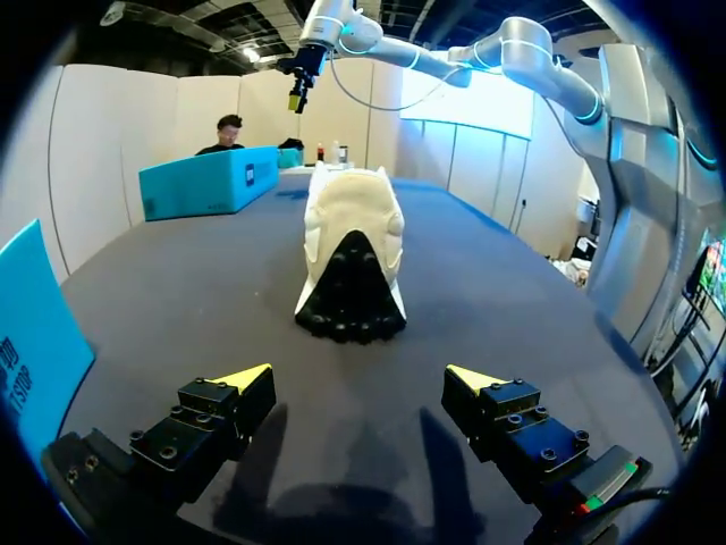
Prompt: The teal shoebox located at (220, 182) doesn't move. Which way, right or left, does the shoe need to travel in the image to reach it?
Response: left

Prompt: To get the shoe over to the teal shoebox, would it have to move closer to the camera or farther from the camera?
Response: farther

Prompt: In the image, is the teal shoebox up or down from the shoe?
Response: up

Prompt: Is the shoe less than 99 mm wide?
Response: Yep.

